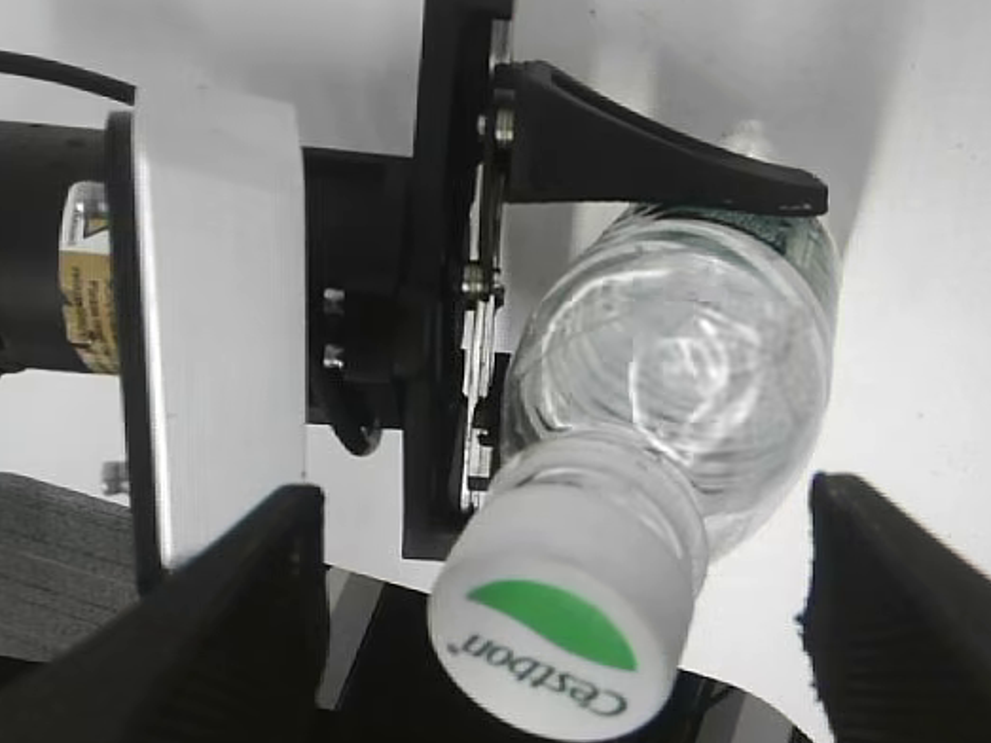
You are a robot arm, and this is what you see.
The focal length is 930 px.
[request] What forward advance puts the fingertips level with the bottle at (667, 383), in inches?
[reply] 1.6 in
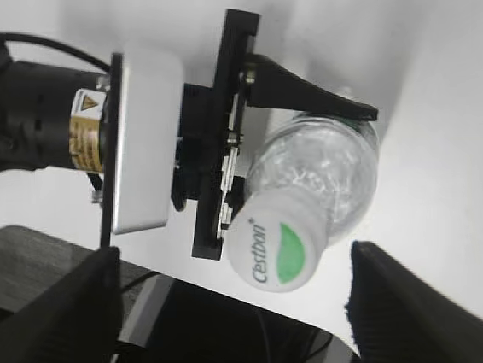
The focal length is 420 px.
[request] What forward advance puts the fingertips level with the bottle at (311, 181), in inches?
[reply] 2.4 in
